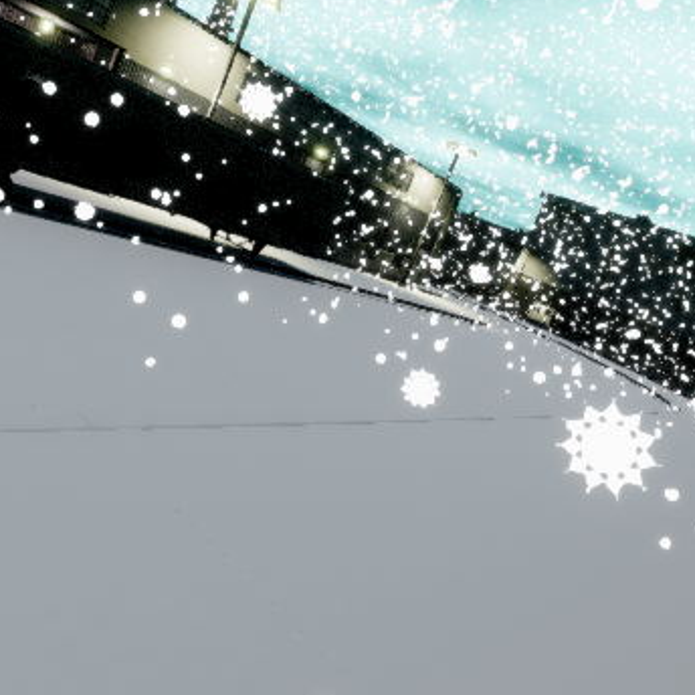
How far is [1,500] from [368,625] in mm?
2530

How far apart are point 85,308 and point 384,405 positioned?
17.1ft

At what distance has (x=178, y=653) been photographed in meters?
3.60

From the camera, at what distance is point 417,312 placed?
30.9 metres

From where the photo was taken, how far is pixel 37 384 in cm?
668

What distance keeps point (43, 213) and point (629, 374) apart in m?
44.1

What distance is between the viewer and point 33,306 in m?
8.98

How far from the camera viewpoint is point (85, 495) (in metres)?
4.64

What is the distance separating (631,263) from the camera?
75.3 metres

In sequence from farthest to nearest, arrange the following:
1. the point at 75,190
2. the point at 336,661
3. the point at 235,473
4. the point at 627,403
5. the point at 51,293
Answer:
1. the point at 627,403
2. the point at 75,190
3. the point at 51,293
4. the point at 235,473
5. the point at 336,661

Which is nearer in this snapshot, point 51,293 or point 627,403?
point 51,293

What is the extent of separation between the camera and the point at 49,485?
4.57 meters

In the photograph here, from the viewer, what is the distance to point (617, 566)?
25.0 ft

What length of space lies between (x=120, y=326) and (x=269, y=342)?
3455 mm

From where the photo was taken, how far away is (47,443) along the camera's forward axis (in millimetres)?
5093

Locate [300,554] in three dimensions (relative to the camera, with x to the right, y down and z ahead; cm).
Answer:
(-36, 153, 503)

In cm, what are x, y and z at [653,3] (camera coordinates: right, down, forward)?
(179, -202, 360)

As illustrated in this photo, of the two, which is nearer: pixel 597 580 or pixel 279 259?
pixel 597 580

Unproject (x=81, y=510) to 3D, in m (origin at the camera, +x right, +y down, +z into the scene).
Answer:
(-1.77, 1.06, 4.45)

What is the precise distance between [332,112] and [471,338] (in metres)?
14.8

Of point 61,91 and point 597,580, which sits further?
point 61,91

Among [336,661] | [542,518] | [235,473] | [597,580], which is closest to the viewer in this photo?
[336,661]

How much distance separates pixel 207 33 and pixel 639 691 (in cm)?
2813
